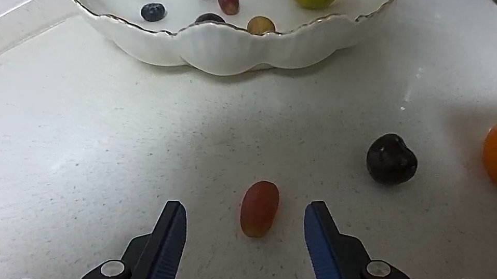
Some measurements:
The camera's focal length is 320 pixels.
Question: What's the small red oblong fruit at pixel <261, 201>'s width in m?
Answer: 0.018 m

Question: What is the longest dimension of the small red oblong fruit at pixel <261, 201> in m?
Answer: 0.029 m

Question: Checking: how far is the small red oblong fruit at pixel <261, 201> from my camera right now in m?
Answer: 0.153 m

